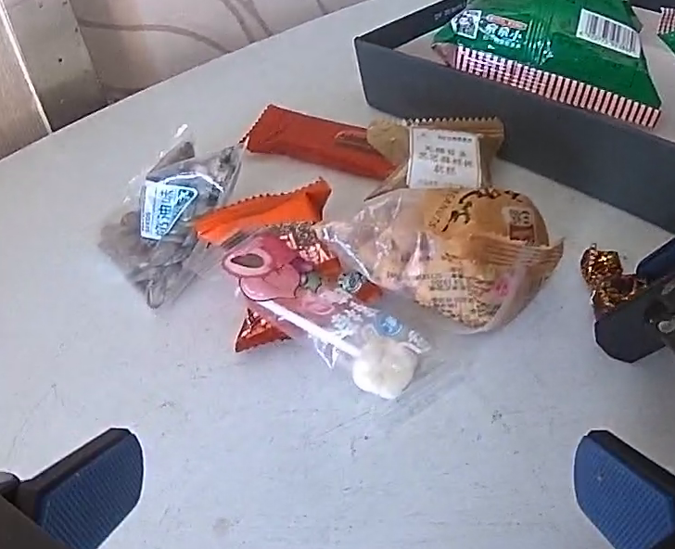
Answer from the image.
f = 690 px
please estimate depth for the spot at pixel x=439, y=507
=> 20.0 centimeters
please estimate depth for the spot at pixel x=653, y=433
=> 20.3 centimeters
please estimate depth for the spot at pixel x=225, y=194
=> 30.4 centimeters
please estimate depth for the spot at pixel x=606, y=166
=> 28.4 centimeters
